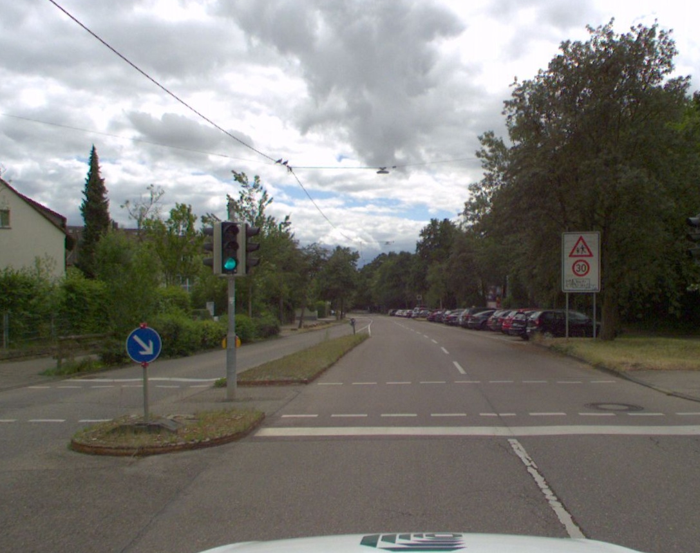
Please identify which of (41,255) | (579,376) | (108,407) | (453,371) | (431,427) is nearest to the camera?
(431,427)

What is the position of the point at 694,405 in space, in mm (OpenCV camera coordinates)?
(5267, 1937, 9004)

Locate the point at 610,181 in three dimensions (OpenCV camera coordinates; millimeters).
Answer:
(7794, -2771, 17937)

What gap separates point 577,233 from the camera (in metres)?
20.5

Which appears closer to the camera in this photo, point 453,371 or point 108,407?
point 108,407

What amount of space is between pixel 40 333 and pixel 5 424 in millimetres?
12210

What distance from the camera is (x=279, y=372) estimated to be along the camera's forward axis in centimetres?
1383

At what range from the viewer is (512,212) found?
20248mm

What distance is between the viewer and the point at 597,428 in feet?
24.1

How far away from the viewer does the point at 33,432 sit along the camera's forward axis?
27.3ft

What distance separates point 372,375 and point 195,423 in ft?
22.5

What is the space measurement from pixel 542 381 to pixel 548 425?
4889 millimetres

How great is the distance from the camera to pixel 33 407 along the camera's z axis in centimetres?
1046

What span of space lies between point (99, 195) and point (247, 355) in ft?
153

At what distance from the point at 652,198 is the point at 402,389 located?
11.1 metres

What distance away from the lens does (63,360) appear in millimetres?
18748

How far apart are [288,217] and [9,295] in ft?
47.5

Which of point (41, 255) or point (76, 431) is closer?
point (76, 431)

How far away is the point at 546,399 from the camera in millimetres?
9711

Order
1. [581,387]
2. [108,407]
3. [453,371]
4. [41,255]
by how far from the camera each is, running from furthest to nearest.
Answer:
[41,255]
[453,371]
[581,387]
[108,407]

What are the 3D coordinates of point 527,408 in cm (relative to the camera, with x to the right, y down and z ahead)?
(268, 194, 903)

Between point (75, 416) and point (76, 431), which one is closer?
point (76, 431)

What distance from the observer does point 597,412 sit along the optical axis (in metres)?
8.56
